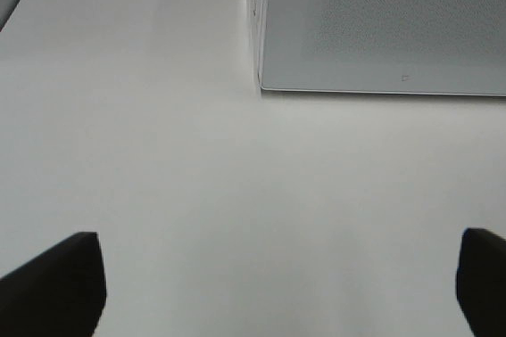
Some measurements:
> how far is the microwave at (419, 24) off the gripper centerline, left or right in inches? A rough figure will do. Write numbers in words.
Right by six inches
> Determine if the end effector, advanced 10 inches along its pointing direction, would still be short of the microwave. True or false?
True
